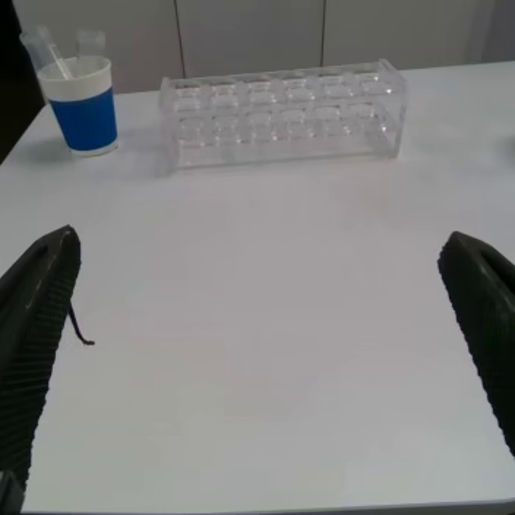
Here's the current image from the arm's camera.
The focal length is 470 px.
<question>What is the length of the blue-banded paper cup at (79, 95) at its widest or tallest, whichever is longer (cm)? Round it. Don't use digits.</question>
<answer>Eleven centimetres</answer>
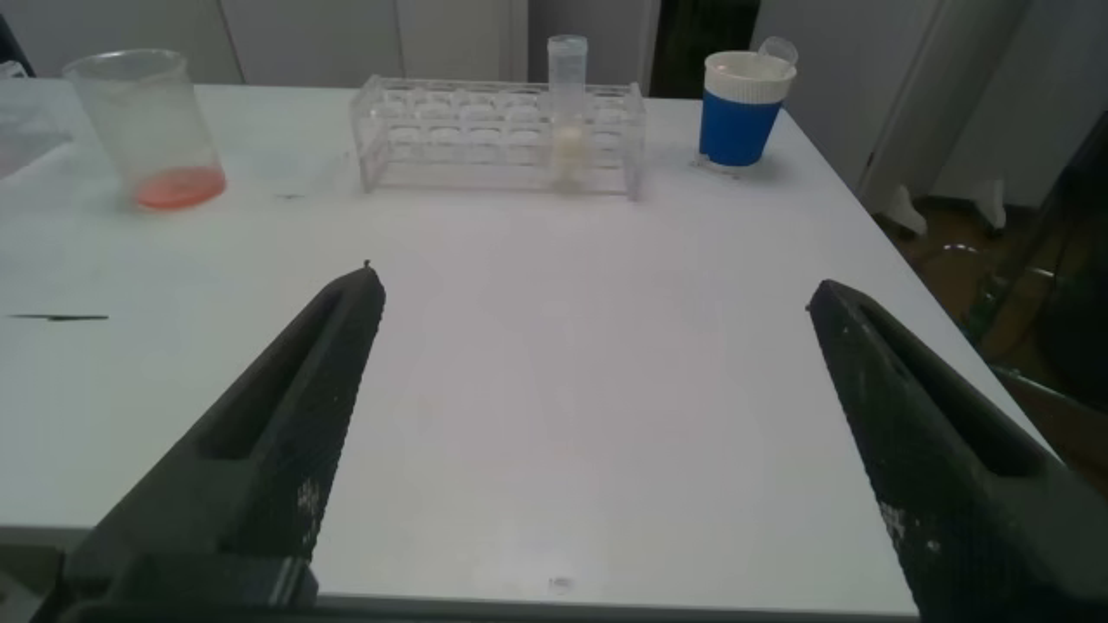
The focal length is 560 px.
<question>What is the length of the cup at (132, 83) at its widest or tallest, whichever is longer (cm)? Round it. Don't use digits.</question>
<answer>Twelve centimetres</answer>
